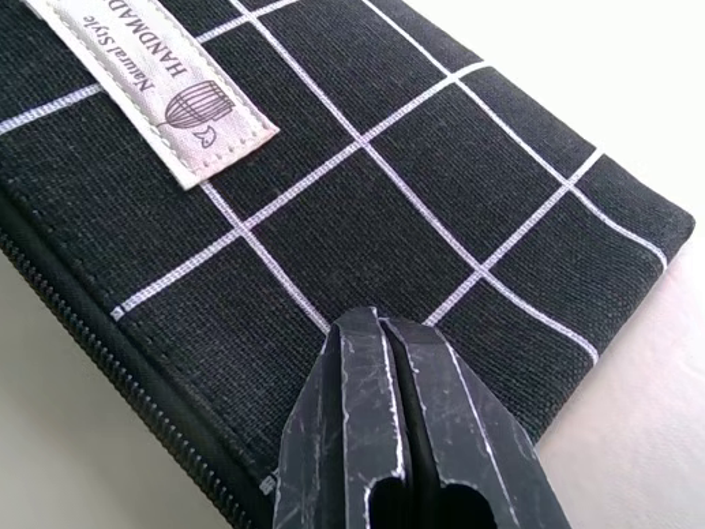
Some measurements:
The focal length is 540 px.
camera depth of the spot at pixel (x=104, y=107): 0.107 m.
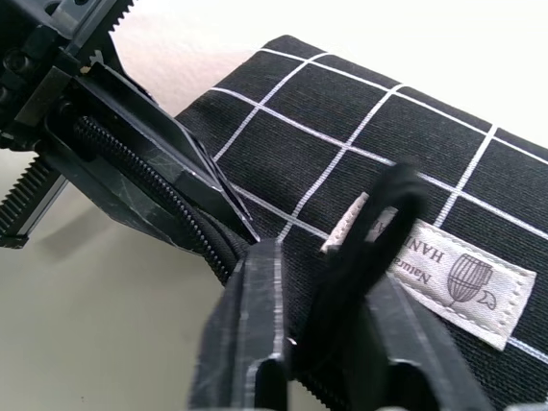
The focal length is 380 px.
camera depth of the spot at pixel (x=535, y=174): 0.139 m.
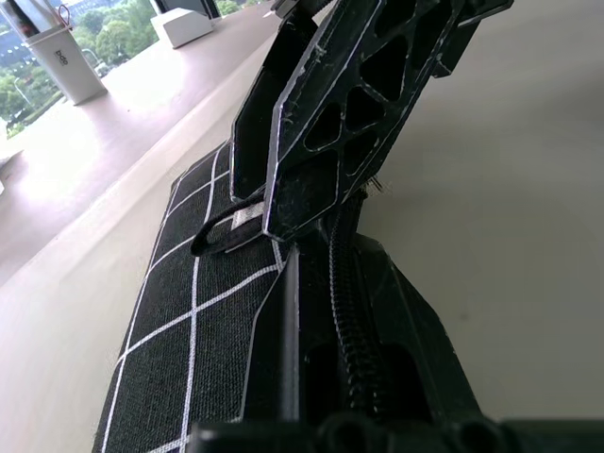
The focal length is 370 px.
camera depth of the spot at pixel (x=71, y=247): 0.270 m.
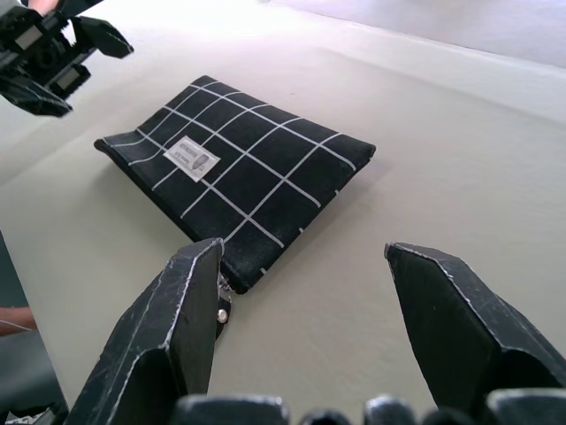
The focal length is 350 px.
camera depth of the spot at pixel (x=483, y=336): 0.061 m.
